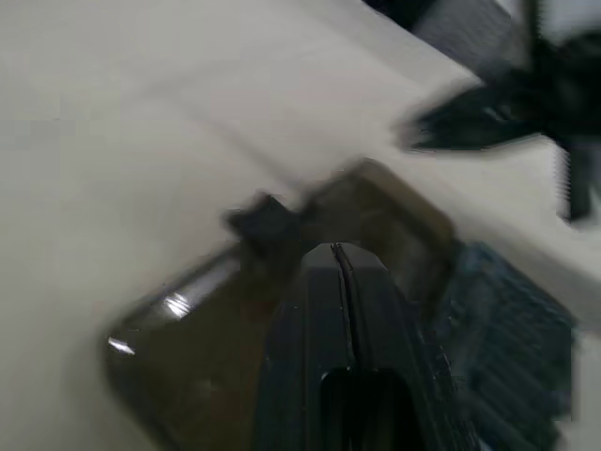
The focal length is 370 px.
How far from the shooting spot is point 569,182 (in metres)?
0.174

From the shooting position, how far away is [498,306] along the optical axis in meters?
0.208

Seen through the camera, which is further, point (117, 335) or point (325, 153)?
point (325, 153)

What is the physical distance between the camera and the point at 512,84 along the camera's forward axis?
164mm

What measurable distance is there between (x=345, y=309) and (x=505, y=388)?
0.149m

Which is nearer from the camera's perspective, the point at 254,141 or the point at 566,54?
the point at 566,54

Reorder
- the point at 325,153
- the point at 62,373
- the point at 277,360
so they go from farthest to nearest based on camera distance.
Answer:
the point at 325,153
the point at 62,373
the point at 277,360

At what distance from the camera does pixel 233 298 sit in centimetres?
15.5

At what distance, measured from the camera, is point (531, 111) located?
167mm

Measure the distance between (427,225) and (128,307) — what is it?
187 mm

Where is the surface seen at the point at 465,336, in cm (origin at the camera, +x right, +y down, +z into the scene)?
(8.2, 5.5, 18.3)

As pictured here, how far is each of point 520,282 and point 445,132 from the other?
12.6 cm

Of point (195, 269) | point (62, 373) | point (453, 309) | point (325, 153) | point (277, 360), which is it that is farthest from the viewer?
point (325, 153)

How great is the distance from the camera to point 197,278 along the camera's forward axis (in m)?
0.155

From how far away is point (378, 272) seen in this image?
0.249ft

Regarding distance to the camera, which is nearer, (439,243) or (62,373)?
(62,373)

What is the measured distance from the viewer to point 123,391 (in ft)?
0.386

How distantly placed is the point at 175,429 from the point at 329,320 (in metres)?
0.083

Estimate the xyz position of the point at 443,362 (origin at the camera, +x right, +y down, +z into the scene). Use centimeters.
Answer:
(2.4, 2.3, 6.1)

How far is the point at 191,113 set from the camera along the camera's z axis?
0.769ft

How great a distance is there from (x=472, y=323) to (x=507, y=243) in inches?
4.53

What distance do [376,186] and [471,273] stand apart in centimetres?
8.3

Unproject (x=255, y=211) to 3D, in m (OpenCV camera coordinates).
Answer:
(-0.023, -0.008, 0.194)
